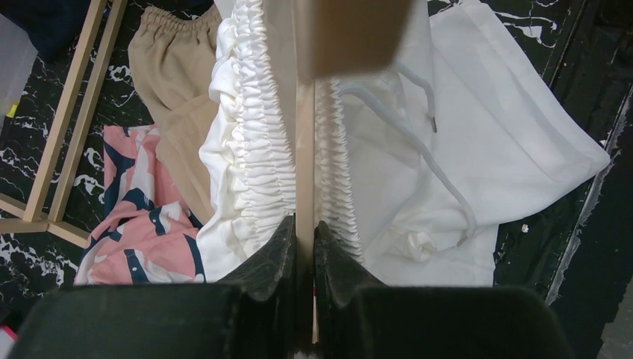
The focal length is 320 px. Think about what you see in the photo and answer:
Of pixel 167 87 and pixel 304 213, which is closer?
pixel 304 213

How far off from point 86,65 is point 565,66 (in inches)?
23.16

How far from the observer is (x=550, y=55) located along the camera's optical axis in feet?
1.092

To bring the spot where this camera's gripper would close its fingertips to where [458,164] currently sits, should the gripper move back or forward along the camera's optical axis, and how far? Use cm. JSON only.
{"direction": "forward", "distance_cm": 16.7}

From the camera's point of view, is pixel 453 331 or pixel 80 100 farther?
pixel 80 100

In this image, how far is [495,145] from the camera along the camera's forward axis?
31.9 cm

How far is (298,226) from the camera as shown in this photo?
0.366ft

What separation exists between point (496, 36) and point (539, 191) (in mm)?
173

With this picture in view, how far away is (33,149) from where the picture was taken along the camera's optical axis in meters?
0.502

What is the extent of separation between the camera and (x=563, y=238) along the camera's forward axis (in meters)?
0.315

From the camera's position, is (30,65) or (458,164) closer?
(458,164)

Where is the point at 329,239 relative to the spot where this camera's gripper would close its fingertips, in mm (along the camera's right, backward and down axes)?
(9, 40, 2)

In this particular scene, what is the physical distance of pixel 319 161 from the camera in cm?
12.7

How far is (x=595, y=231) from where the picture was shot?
0.308 meters

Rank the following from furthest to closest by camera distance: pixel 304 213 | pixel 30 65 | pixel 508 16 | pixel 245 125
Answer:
1. pixel 30 65
2. pixel 508 16
3. pixel 245 125
4. pixel 304 213

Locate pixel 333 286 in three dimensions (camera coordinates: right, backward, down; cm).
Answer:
(0.5, -7.1, 2.3)

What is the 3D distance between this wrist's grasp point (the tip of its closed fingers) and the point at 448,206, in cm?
20.3

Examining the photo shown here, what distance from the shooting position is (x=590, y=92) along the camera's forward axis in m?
0.321

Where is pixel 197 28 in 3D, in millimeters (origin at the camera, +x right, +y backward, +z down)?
(-145, -410, -198)

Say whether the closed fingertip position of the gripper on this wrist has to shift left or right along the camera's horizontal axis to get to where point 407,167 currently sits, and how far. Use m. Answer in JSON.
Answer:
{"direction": "right", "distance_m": 0.075}

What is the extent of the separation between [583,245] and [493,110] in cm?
15.7

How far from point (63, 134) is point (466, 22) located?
1.738ft

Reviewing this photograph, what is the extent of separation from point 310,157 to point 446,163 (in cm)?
24.9

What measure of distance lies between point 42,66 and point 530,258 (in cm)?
73.0

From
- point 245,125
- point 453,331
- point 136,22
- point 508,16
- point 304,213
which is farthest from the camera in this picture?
point 136,22

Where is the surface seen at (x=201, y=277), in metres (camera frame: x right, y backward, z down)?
(-0.121, -0.355, 0.104)

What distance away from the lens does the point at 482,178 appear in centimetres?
30.8
